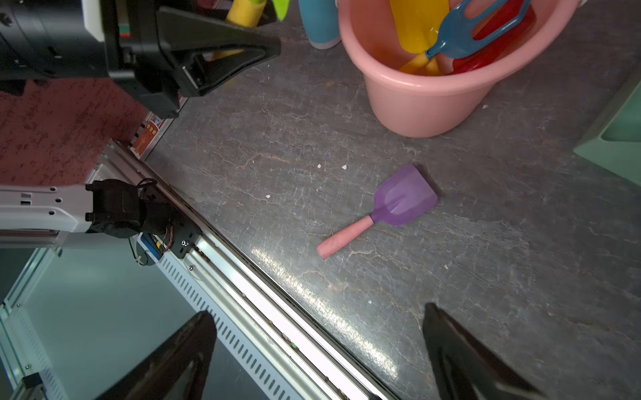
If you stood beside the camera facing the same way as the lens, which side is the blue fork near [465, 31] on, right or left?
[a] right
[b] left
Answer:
[a]
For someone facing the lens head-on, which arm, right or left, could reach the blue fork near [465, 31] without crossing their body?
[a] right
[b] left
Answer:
[b]
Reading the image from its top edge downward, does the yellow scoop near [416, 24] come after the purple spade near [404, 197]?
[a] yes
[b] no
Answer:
[b]
